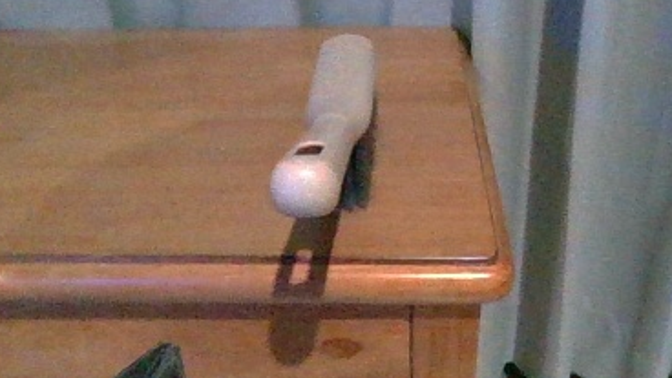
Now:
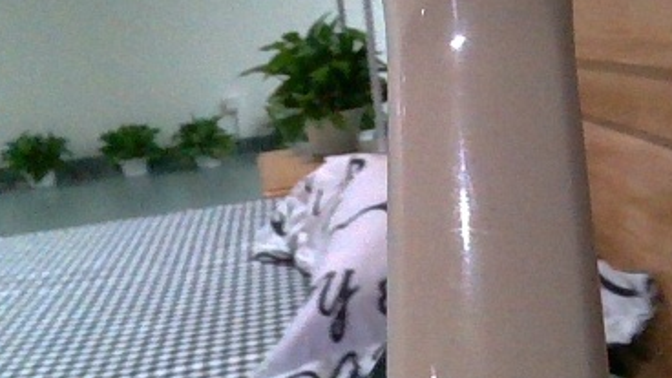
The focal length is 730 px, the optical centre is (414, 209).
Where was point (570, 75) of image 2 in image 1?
moved
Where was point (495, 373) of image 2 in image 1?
moved
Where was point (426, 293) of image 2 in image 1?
moved
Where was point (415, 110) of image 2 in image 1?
moved
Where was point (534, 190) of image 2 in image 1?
moved
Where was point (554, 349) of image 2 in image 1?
moved
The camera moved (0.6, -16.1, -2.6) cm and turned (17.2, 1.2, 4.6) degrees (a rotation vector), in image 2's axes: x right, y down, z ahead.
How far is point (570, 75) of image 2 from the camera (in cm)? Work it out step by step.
Match in image 1: it moved, so can't triangulate
Estimated depth ~ 8.9 cm
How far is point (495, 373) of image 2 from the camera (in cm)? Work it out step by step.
Match in image 1: it moved, so can't triangulate
Estimated depth ~ 7.2 cm
